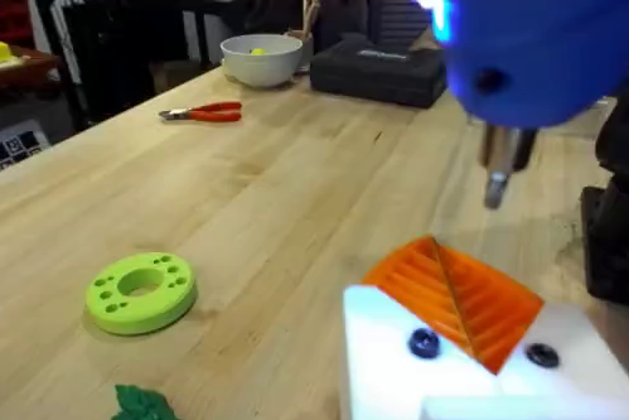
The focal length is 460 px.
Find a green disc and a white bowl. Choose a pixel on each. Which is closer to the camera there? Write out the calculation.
Green disc: pixel (141, 291), depth ≈ 40.9 cm
White bowl: pixel (265, 70), depth ≈ 82.1 cm
Depths: 40.9 < 82.1
Answer: green disc
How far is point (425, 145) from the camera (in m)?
0.668
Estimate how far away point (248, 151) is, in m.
0.648
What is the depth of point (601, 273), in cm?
41.7
